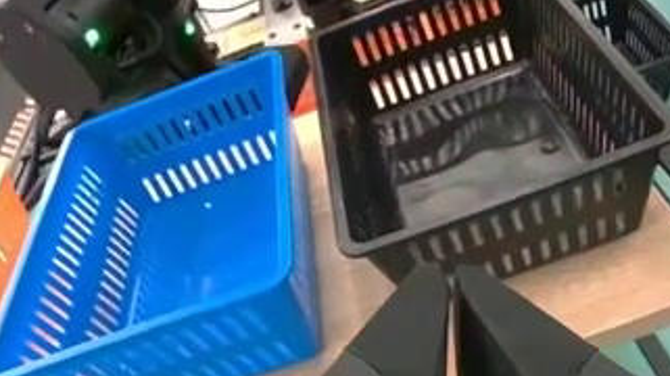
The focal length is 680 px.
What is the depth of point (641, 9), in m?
0.52
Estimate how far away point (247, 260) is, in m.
0.31
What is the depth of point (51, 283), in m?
0.27
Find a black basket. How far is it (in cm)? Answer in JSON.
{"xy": [499, 128], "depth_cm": 31.5}
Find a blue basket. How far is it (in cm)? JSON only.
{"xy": [157, 333], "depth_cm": 21.9}
